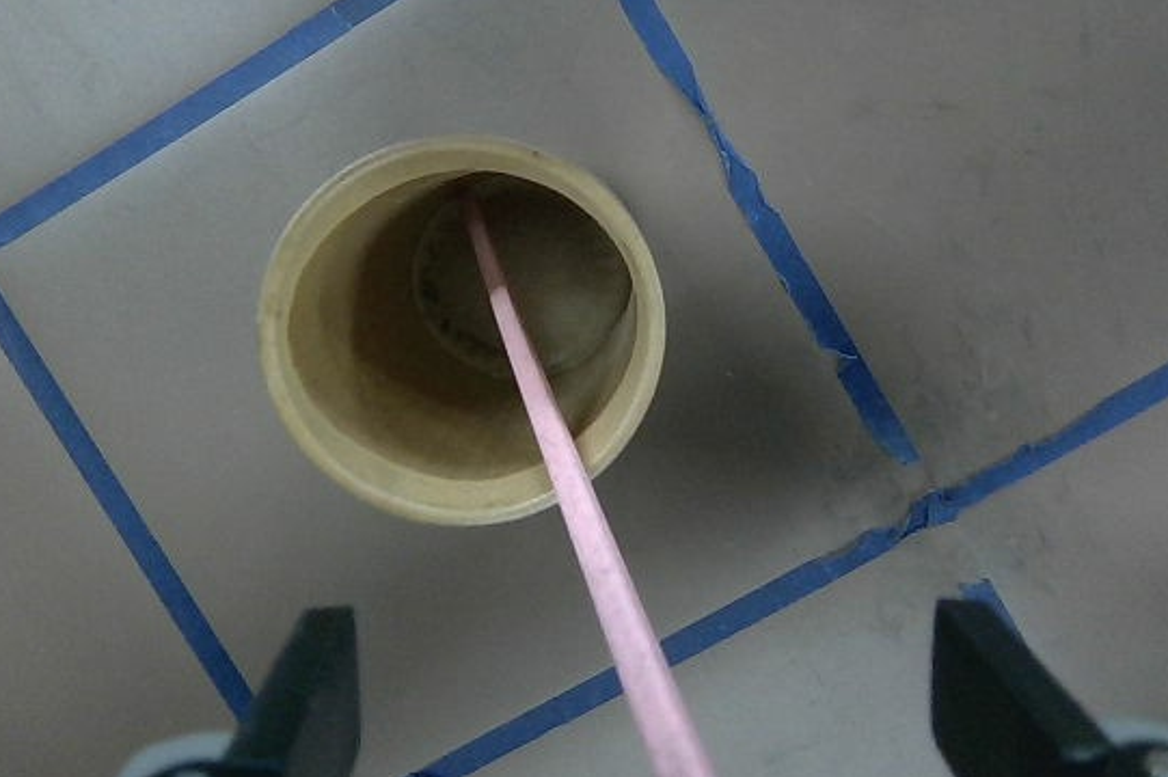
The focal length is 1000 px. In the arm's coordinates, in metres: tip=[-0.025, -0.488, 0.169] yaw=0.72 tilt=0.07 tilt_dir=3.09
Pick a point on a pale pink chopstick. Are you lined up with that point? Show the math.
Pale pink chopstick: pixel (670, 734)
Spot straight below the gripper: (641, 640)
Error right in the image ≈ 0.003 m
Error up in the image ≈ -0.007 m
Image right, in the arm's axes = (cos(yaw), sin(yaw)) = (cos(0.72), sin(0.72)) = (0.752, 0.659)
Image up, in the arm's axes = (-sin(yaw), cos(yaw)) = (-0.659, 0.752)
Move = error right × image right + error up × image up = 0.003 × (0.752, 0.659) + (-0.007) × (-0.659, 0.752) = (0.007, -0.003) m
Target = tip + move = (-0.025, -0.488) + (0.007, -0.003) = (-0.018, -0.491) m
Distance to move = √(0.007² + (-0.003)²) = 0.008 m
Lined up (within 0.02 m)? 0.008 < 0.02, so yes
